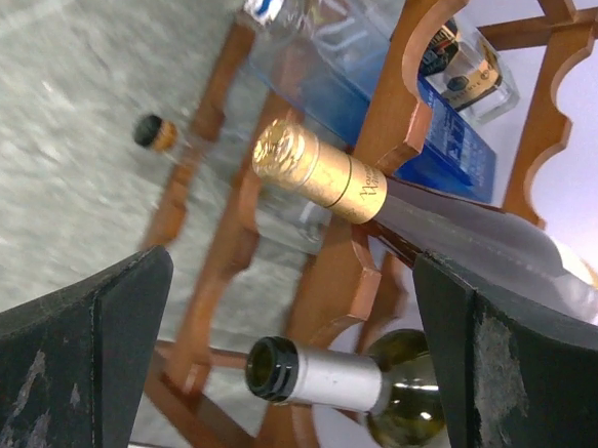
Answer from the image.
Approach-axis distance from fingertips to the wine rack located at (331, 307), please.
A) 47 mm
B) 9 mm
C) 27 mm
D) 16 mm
C)
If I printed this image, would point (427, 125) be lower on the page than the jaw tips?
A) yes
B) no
B)
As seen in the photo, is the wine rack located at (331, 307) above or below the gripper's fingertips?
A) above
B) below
B)
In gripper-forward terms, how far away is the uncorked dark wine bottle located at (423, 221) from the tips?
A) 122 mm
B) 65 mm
B)
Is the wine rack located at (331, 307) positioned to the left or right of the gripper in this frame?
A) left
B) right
B)
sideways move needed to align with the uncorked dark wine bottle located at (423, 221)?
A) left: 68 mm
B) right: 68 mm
B)
